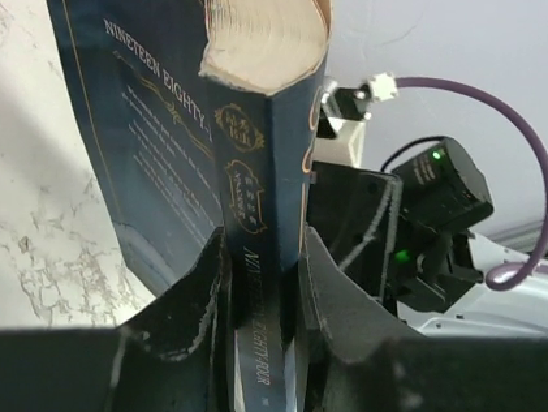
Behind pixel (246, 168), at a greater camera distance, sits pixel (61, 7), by 5.6 centimetres.
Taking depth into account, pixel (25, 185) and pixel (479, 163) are 63.2 centimetres apart.
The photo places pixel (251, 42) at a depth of 9.0 centimetres.
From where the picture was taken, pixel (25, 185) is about 39.0 centimetres away.
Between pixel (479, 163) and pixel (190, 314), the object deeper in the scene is pixel (479, 163).
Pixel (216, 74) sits 8.4 centimetres from the camera.
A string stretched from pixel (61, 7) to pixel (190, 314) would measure 11.5 centimetres.
